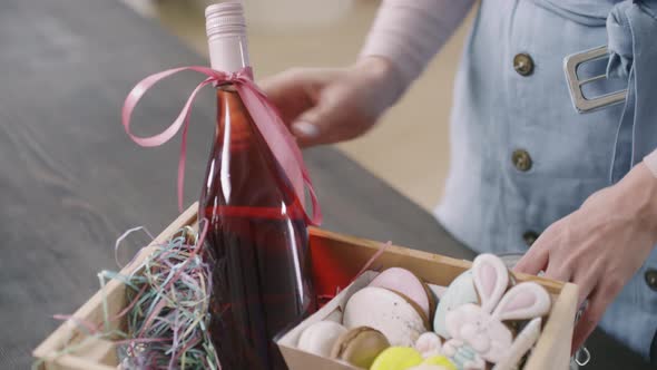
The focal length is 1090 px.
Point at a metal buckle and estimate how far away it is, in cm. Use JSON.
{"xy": [579, 84], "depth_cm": 101.6}
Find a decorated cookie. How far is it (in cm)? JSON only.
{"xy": [385, 314], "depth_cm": 77.9}
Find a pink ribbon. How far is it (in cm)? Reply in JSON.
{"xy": [257, 115], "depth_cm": 84.2}
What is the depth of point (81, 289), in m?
1.066
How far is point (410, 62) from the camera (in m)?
1.201
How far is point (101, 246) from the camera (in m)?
1.137
